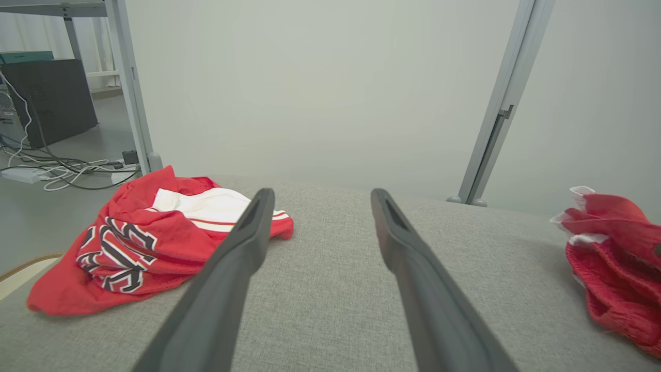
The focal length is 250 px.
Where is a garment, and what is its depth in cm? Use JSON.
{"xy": [141, 251], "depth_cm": 22.2}
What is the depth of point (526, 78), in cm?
56.9
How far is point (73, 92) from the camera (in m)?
1.436
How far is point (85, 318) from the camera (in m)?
0.204
